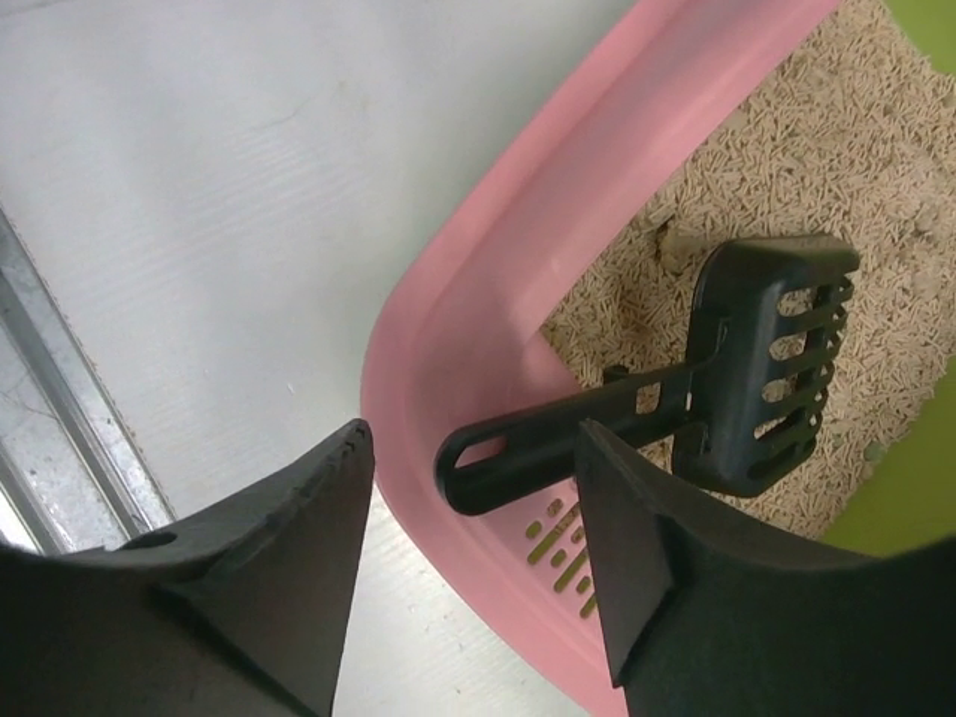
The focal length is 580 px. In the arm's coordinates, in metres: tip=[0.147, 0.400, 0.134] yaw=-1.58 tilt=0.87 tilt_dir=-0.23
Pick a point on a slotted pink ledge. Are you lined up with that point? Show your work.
Slotted pink ledge: at (560, 545)
Where the gripper would land, going straight down: (471, 429)
Gap right in the picture: about 0.033 m
Gap up in the picture: about -0.041 m
Picture right, in the arm's axes = (cos(yaw), sin(yaw)) = (cos(-1.58), sin(-1.58)) = (-0.009, -1.000)
Picture up, in the arm's axes = (-sin(yaw), cos(yaw)) = (1.000, -0.009)
Move = gap right * picture right + gap up * picture up = 0.033 * (-0.009, -1.000) + (-0.041) * (1.000, -0.009) = (-0.041, -0.033) m
New position = tip + move = (0.147, 0.400) + (-0.041, -0.033) = (0.106, 0.367) m
Length of the move = sqrt((-0.041)^2 + (-0.033)^2) = 0.053 m
Lined up (within 0.02 m)? 0.053 >= 0.02, so no
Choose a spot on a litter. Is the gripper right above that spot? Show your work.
Litter: at (837, 135)
Where the gripper would land, going straight down: (471, 429)
Gap right in the picture: about 0.195 m
Gap up in the picture: about 0.121 m
Picture right, in the arm's axes = (cos(yaw), sin(yaw)) = (cos(-1.58), sin(-1.58)) = (-0.009, -1.000)
Picture up, in the arm's axes = (-sin(yaw), cos(yaw)) = (1.000, -0.009)
Move = gap right * picture right + gap up * picture up = 0.195 * (-0.009, -1.000) + 0.121 * (1.000, -0.009) = (0.119, -0.196) m
New position = tip + move = (0.147, 0.400) + (0.119, -0.196) = (0.266, 0.204) m
Length of the move = sqrt(0.119^2 + (-0.196)^2) = 0.229 m
Lined up (within 0.02 m)? 0.229 >= 0.02, so no
